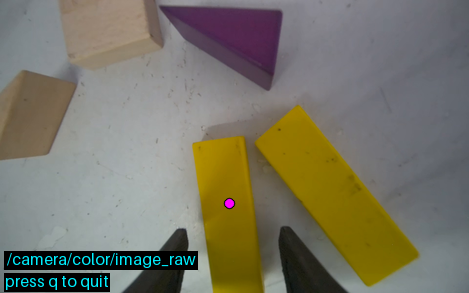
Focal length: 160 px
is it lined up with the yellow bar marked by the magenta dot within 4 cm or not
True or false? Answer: true
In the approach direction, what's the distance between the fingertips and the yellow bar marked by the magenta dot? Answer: approximately 0.8 cm
